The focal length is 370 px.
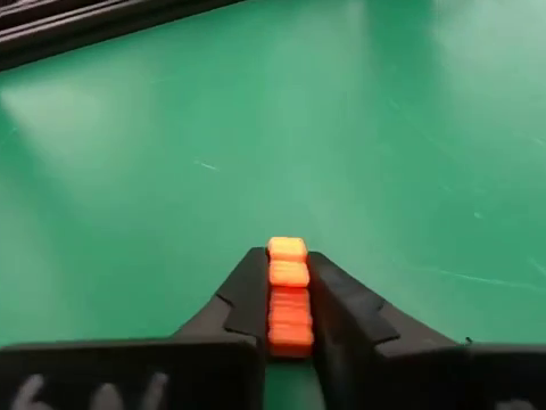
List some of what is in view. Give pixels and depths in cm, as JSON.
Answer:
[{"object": "small ridged orange plastic decoration", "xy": [288, 293], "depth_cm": 9.2}]

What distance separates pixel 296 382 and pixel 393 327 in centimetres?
4.0

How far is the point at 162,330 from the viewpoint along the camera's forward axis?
0.324ft

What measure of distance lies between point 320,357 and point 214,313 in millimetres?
34

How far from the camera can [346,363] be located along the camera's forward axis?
0.072 meters

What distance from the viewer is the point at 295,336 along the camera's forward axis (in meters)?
0.085

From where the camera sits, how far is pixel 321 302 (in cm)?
8.6

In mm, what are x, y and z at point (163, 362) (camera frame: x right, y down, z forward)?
(-11, 16, 36)

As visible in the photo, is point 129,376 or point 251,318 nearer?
point 129,376

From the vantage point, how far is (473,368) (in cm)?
3.7

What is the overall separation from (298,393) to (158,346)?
66 mm

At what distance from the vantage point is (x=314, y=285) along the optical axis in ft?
0.299

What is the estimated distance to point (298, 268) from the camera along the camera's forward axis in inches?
3.83

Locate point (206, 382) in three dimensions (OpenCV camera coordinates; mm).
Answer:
(-7, 18, 37)

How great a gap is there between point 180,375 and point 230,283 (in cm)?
4.5

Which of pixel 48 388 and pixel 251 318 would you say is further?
pixel 251 318

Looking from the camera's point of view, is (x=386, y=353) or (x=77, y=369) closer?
(x=77, y=369)

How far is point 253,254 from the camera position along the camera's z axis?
0.102 meters
